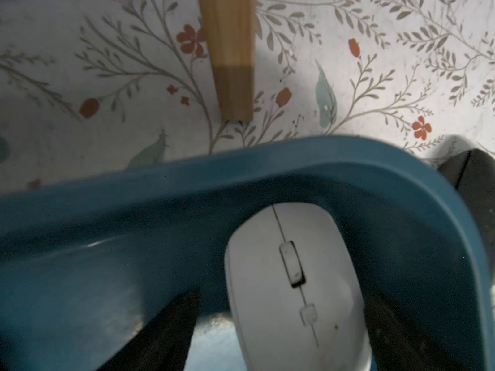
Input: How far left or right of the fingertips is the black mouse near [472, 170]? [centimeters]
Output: 11.3 right
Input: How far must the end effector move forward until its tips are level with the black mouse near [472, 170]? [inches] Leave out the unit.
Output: 1.9
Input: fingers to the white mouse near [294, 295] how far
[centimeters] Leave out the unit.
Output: 1.6
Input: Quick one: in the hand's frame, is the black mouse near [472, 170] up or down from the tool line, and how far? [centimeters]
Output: 4.1 up
